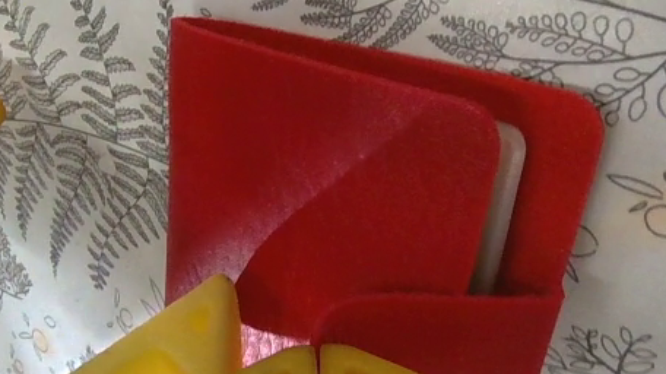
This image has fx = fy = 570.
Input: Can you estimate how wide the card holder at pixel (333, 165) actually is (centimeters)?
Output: 5.0
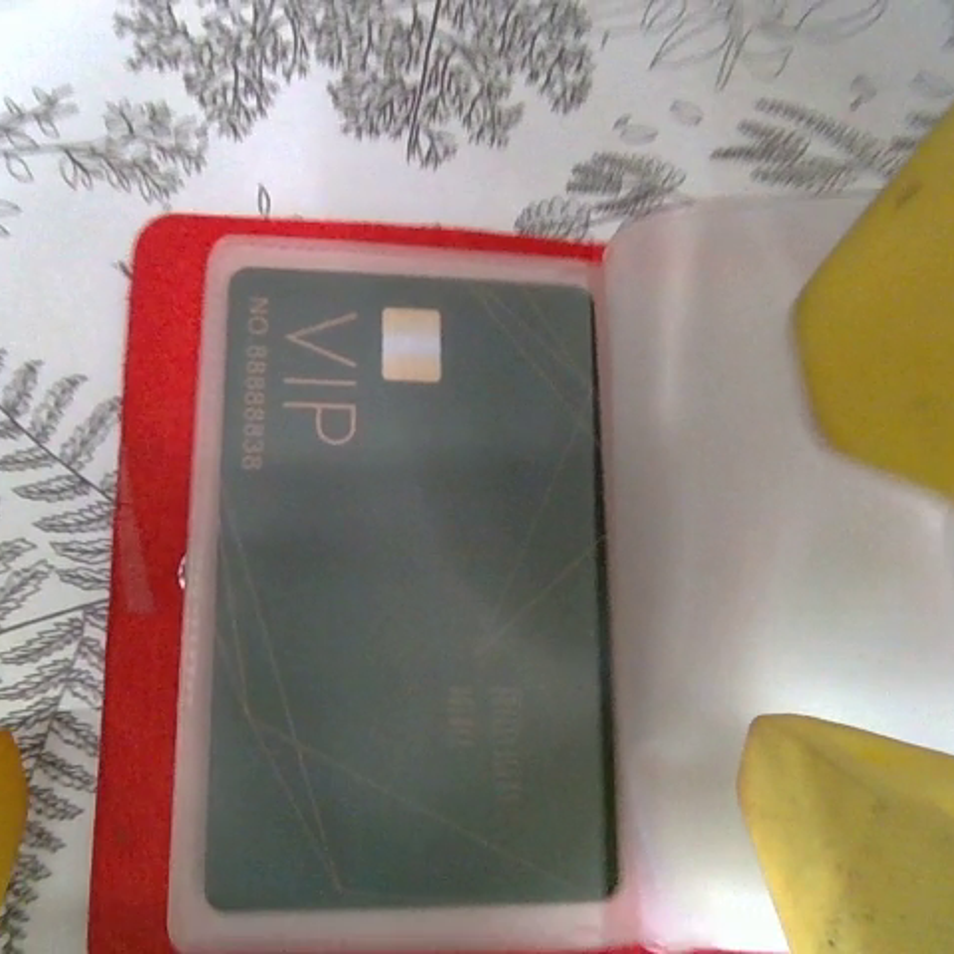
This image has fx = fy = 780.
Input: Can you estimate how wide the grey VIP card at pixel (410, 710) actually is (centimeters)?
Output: 5.4
